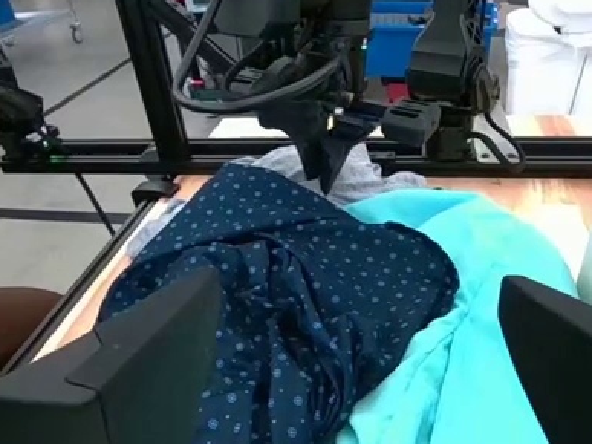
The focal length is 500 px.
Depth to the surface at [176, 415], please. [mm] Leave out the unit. 85
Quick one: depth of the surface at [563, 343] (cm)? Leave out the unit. 8.3
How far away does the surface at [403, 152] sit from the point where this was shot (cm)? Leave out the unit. 63.8
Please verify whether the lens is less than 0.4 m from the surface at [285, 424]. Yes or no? yes
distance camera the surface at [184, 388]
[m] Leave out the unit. 0.088
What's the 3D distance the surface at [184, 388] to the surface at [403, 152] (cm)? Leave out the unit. 58.5
